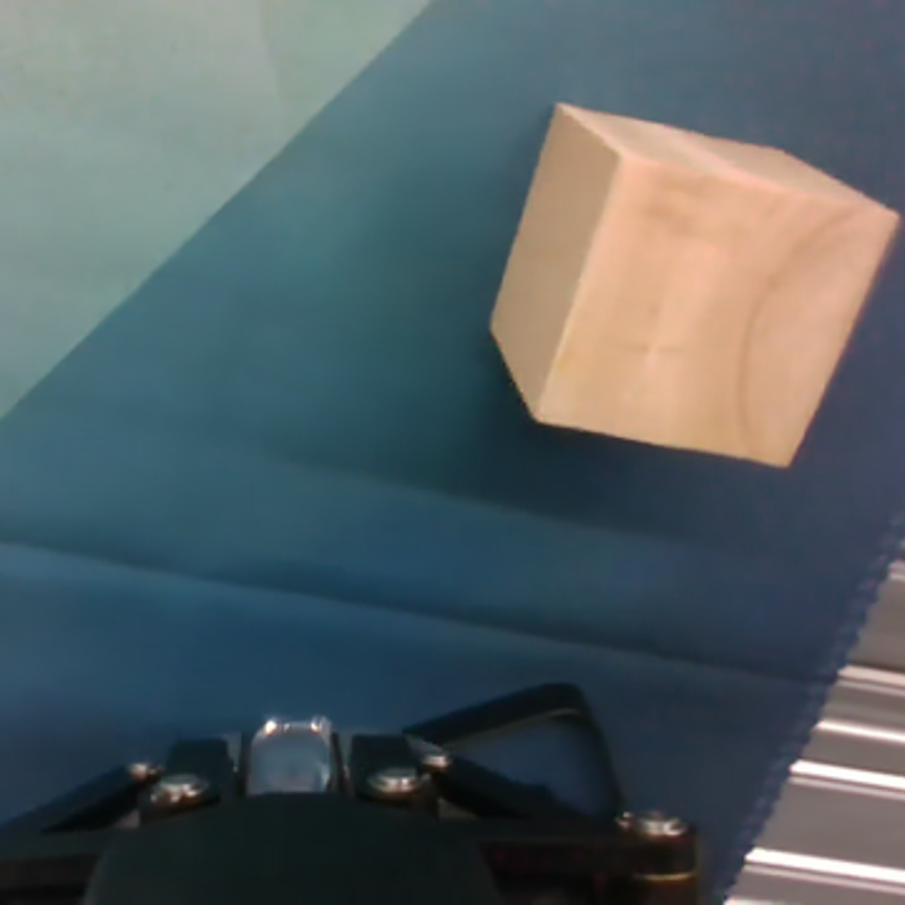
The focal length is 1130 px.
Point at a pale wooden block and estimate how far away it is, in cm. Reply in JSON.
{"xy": [687, 285], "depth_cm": 23.4}
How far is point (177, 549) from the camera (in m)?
0.33
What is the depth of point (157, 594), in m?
0.33
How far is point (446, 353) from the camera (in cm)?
30.3
